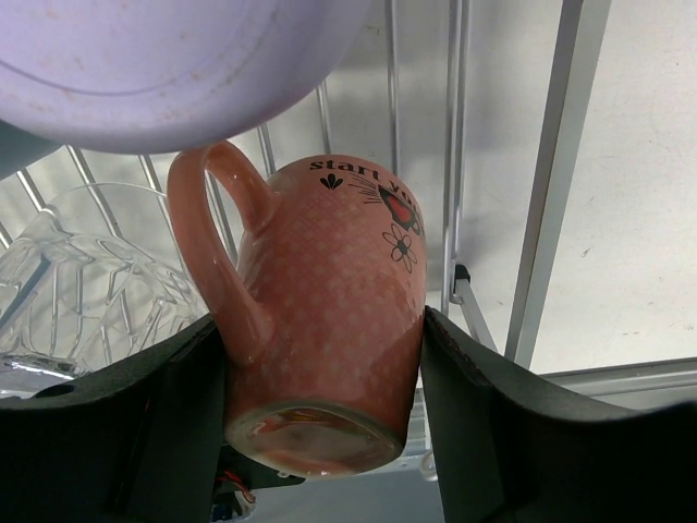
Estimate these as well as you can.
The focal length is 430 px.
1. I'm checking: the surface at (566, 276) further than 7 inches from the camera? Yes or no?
yes
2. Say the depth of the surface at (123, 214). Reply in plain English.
Around 8.7 inches.
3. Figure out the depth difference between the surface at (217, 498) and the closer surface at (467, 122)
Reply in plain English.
About 7.0 inches.
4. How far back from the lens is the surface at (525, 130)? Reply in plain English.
It's 8.2 inches away.
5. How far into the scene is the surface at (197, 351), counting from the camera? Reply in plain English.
Its depth is about 4.1 inches.
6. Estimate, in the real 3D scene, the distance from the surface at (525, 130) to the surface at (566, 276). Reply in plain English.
Estimated: 4.1 inches.
